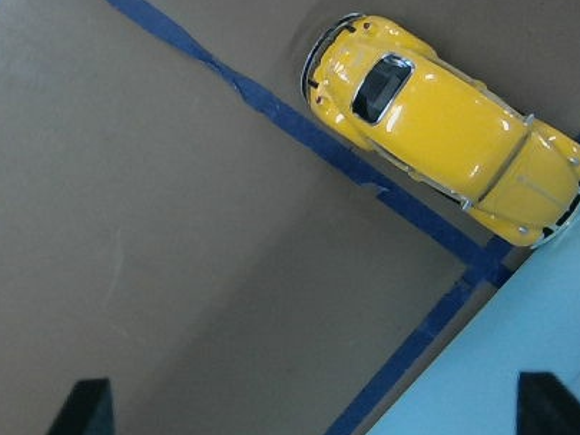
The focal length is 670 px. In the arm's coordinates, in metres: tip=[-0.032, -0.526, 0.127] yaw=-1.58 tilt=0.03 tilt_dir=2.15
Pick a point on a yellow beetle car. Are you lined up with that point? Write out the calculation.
Yellow beetle car: at (377, 83)
Spot straight below the gripper: (295, 244)
Offset right in the image ≈ 0.030 m
Offset up in the image ≈ 0.070 m
Image right, in the arm's axes = (cos(yaw), sin(yaw)) = (cos(-1.58), sin(-1.58)) = (-0.009, -1.000)
Image up, in the arm's axes = (-sin(yaw), cos(yaw)) = (1.000, -0.009)
Move = offset right × image right + offset up × image up = 0.030 × (-0.009, -1.000) + 0.070 × (1.000, -0.009) = (0.070, -0.031) m
New position = tip + move = (-0.032, -0.526) + (0.070, -0.031) = (0.038, -0.557) m
Distance to move = √(0.070² + (-0.031)²) = 0.077 m
Lined up (within 0.02 m)? 0.077 ≥ 0.02, so no
